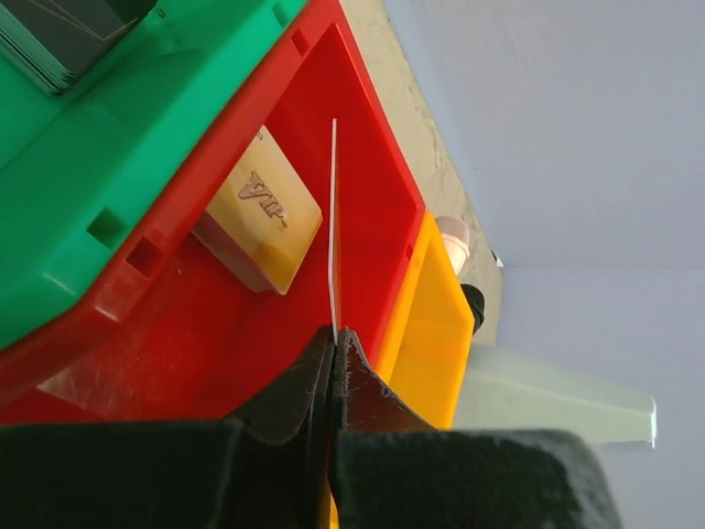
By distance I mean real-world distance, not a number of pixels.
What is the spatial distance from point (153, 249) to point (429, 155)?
385 mm

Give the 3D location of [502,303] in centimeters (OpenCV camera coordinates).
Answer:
(24.7, 6.1, 73.9)

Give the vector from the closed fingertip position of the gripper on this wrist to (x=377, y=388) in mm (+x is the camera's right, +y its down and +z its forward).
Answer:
(12, 2, -56)

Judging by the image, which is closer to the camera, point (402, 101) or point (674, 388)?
point (402, 101)

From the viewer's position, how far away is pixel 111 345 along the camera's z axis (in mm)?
163

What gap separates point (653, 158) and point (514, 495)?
550mm

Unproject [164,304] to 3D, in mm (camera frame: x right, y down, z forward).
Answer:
(-83, 16, 182)

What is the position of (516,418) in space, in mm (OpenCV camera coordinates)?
(150, 143, 408)

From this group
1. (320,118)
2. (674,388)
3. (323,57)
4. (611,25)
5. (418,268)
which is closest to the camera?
(323,57)

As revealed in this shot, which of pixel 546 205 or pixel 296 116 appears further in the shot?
pixel 546 205

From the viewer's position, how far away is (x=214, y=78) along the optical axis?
0.112 metres

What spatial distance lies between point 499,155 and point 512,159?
0.053ft

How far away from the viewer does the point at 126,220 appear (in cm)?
9.2

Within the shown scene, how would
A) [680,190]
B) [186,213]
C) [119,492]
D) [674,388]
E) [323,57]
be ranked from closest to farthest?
[119,492], [186,213], [323,57], [680,190], [674,388]

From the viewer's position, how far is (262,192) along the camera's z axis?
19.5 cm

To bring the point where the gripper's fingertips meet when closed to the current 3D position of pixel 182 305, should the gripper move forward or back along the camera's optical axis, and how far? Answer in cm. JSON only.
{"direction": "forward", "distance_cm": 4.1}

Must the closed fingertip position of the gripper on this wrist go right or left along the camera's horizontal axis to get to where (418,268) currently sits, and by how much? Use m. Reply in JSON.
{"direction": "right", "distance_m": 0.038}

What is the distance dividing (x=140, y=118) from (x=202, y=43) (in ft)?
0.120

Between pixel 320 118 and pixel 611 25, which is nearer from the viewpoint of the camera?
pixel 320 118

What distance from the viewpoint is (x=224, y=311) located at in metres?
0.210

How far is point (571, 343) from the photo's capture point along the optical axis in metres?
0.658

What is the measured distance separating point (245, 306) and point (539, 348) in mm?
580

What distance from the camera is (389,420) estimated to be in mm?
75

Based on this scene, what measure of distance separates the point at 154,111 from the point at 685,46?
43.0cm

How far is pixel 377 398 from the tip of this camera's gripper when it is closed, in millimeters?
63

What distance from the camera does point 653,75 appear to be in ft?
1.245

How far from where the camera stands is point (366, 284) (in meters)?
0.209
